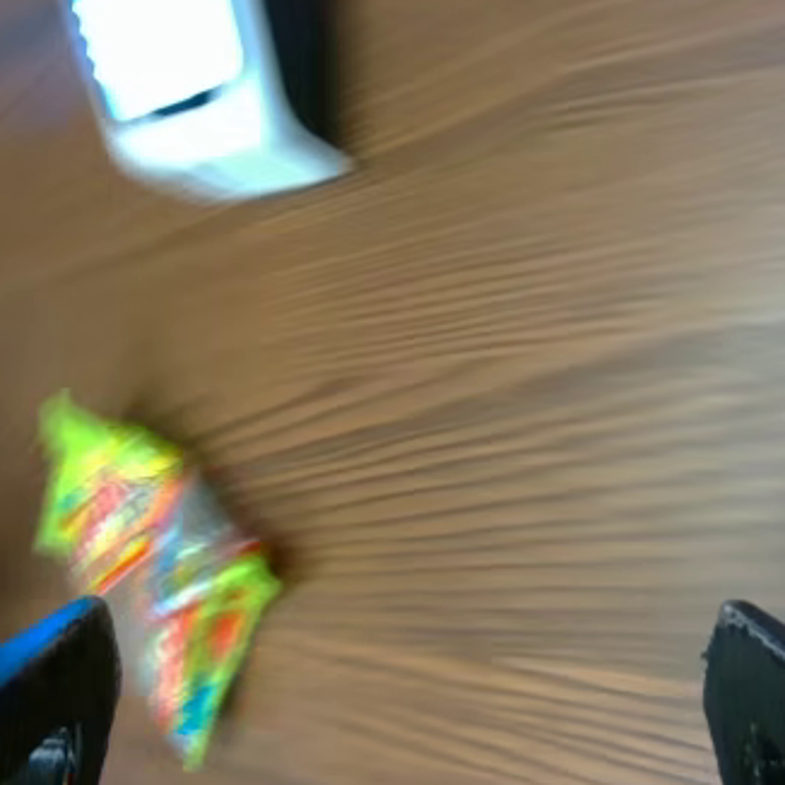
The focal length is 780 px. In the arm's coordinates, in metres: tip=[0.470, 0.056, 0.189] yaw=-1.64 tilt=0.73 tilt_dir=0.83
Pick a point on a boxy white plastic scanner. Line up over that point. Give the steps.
Boxy white plastic scanner: at (198, 10)
Where the gripper would land: (752, 464)
Offset right in the picture: about -0.185 m
Offset up in the picture: about 0.168 m
Picture right, in the arm's axes = (cos(yaw), sin(yaw)) = (cos(-1.64), sin(-1.64)) = (-0.069, -0.998)
Picture up, in the arm's axes = (-sin(yaw), cos(yaw)) = (0.998, -0.069)
Move = offset right * picture right + offset up * picture up = -0.185 * (-0.069, -0.998) + 0.168 * (0.998, -0.069) = (0.180, 0.173) m
New position = tip + move = (0.470, 0.056) + (0.180, 0.173) = (0.650, 0.229) m
Distance to move = sqrt(0.180^2 + 0.173^2) = 0.250 m
Lined up to begin with (within 0.02 m)? 0.250 >= 0.02, so no
